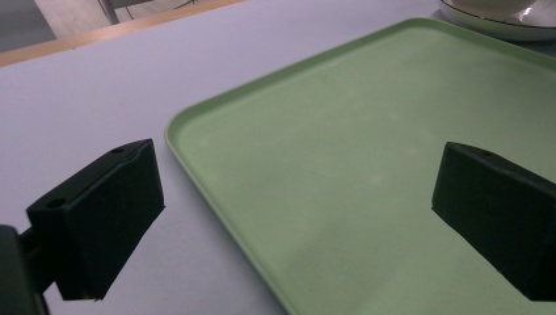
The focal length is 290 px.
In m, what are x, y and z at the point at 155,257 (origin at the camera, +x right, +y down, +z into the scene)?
(-0.072, 0.058, 0.165)

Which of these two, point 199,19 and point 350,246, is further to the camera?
point 199,19

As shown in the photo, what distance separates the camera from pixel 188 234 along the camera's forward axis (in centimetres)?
17.6

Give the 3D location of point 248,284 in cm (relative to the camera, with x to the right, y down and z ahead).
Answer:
(-1.6, 6.9, 15.5)

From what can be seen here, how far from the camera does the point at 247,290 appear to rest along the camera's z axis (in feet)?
0.500

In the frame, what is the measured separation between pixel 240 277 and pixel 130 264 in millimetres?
64

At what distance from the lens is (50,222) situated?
5.7 cm

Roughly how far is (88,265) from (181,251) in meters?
0.112

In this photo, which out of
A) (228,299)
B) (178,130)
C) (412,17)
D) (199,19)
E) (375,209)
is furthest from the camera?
(199,19)

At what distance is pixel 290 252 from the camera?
0.165 m

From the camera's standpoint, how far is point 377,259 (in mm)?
163

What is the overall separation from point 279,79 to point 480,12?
1.044ft

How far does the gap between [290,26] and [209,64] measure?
13.9 centimetres

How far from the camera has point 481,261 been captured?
0.162 m

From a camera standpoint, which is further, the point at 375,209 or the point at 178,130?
the point at 178,130

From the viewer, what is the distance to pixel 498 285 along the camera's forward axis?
0.501ft

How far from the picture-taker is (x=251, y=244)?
0.168 metres
